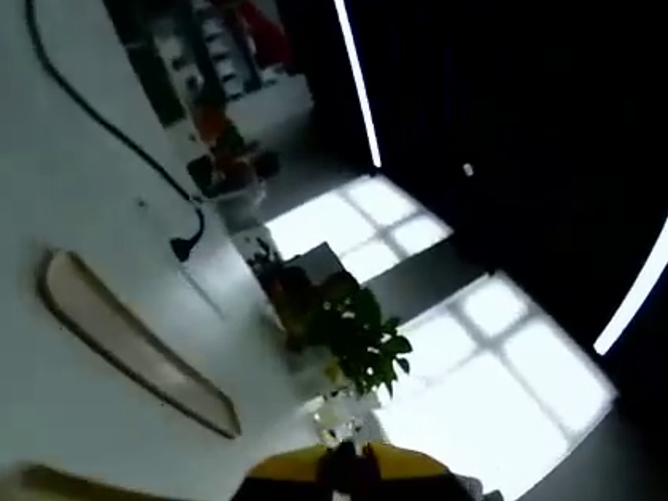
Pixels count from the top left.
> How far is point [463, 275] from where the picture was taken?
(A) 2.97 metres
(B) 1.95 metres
A
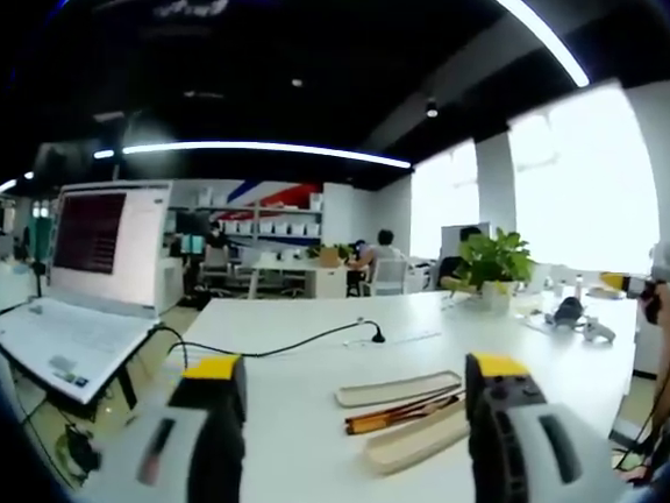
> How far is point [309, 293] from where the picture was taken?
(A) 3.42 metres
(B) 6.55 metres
A
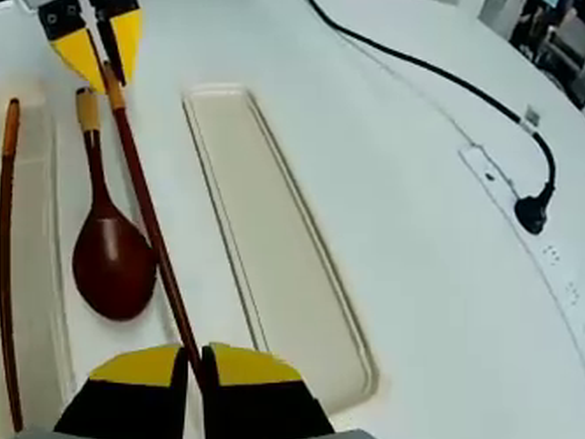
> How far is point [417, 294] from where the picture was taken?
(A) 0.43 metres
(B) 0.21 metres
B
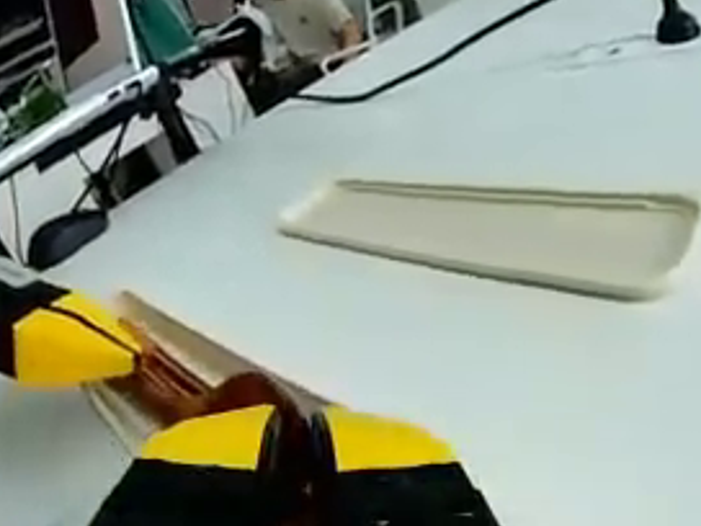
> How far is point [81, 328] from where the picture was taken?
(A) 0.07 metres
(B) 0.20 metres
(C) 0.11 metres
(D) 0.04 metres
B
